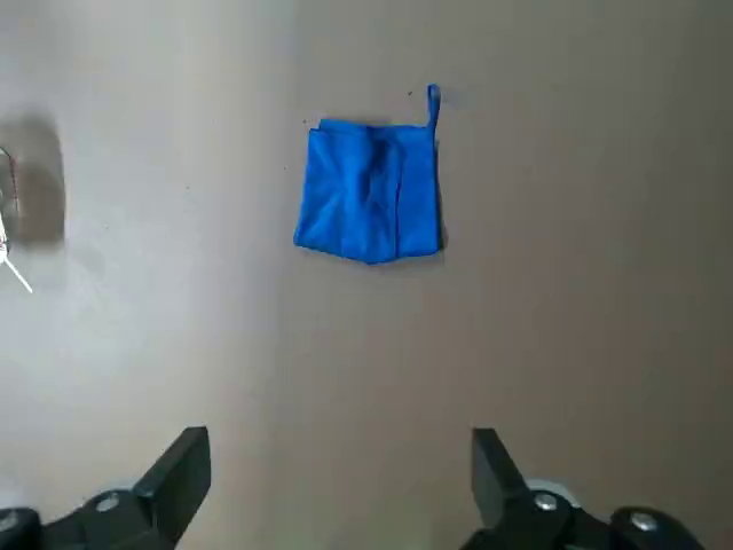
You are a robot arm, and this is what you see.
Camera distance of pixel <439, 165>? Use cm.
Estimated at 50.7 centimetres.
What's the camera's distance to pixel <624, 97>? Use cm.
Looks like 49.1 centimetres.
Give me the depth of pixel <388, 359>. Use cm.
That's 55.1 centimetres.
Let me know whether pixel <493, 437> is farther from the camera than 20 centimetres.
nope
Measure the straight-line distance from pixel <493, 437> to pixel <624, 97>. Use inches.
Approximately 19.8 inches.
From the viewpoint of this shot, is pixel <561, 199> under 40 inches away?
yep
